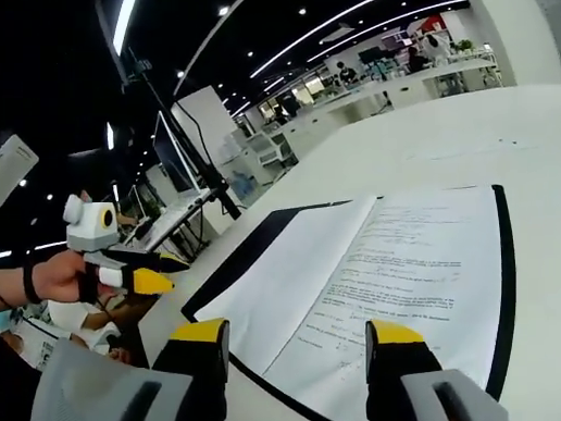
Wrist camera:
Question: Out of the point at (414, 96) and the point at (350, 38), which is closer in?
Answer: The point at (414, 96).

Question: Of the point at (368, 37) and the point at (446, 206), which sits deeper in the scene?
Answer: The point at (368, 37).

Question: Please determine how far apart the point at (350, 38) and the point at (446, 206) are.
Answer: 6.61m.

